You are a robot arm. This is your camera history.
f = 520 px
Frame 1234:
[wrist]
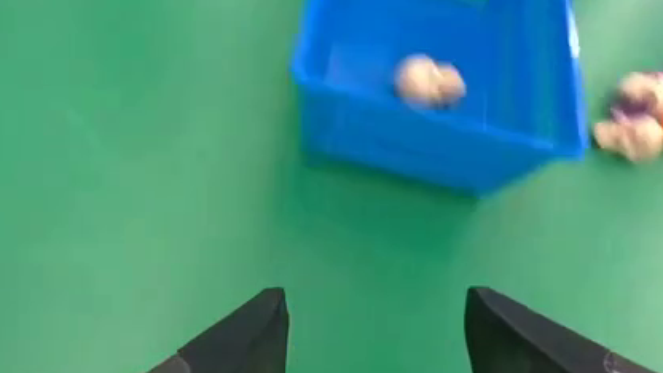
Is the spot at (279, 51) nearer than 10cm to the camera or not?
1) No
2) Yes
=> 1) No
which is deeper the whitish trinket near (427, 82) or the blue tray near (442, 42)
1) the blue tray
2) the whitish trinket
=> 1) the blue tray
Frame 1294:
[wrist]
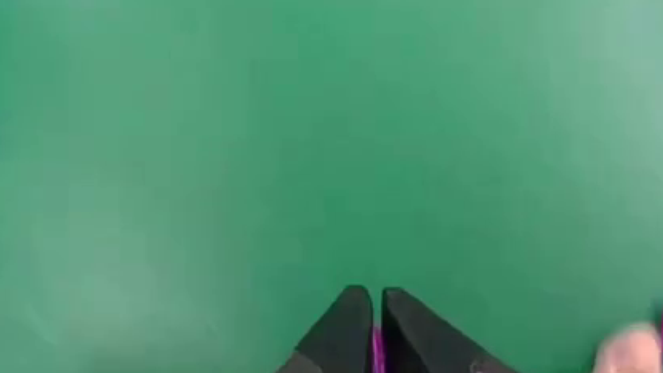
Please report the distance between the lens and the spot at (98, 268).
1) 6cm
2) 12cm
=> 2) 12cm
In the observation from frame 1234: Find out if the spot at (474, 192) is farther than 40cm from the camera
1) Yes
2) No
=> 2) No
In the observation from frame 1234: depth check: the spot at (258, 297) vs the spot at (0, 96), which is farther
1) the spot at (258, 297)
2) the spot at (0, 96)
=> 2) the spot at (0, 96)
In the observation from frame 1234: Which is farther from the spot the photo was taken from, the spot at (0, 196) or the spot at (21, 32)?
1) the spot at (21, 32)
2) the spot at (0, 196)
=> 1) the spot at (21, 32)
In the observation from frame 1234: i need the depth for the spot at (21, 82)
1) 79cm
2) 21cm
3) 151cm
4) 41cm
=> 2) 21cm
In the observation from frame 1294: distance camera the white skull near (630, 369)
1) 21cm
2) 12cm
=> 2) 12cm
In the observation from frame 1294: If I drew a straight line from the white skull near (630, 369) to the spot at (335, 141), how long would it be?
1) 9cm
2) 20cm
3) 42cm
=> 1) 9cm
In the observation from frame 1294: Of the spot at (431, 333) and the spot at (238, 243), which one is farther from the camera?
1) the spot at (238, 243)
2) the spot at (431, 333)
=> 1) the spot at (238, 243)
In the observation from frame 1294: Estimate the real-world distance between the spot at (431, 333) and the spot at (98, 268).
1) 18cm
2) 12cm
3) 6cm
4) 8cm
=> 4) 8cm
